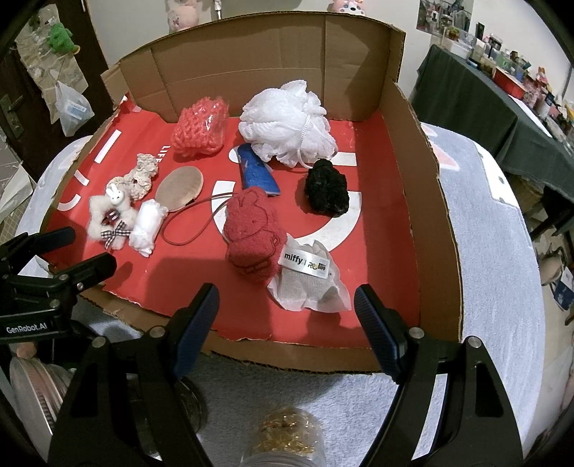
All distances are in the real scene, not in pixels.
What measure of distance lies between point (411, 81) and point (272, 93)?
1.132 metres

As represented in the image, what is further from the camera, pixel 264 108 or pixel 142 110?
pixel 142 110

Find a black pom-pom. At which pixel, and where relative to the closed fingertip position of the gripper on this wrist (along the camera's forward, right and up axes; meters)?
[327,188], offset (0.031, 0.030, 0.066)

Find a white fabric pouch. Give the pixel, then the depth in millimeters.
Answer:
[309, 287], 139 millimeters

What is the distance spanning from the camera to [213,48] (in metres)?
0.179

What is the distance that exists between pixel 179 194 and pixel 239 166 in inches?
2.61

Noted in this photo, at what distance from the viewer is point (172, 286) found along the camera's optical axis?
15.5 centimetres

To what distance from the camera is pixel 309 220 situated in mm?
181

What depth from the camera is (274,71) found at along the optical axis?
204 mm

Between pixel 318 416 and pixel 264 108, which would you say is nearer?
pixel 318 416

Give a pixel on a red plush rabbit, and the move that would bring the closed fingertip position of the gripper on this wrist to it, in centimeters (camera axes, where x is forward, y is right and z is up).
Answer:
(255,231), offset (1.2, -2.0, 3.5)

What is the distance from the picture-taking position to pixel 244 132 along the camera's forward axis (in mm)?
189

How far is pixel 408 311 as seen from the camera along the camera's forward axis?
116mm

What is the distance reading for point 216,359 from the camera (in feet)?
0.435

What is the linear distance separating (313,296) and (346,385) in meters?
0.070

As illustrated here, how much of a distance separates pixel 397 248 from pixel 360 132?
0.514 feet

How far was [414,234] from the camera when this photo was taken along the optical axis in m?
0.132

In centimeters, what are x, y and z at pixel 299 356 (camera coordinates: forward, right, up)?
(10.7, 0.8, -7.0)

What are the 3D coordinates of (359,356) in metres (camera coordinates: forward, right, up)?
(0.107, 0.043, -0.073)
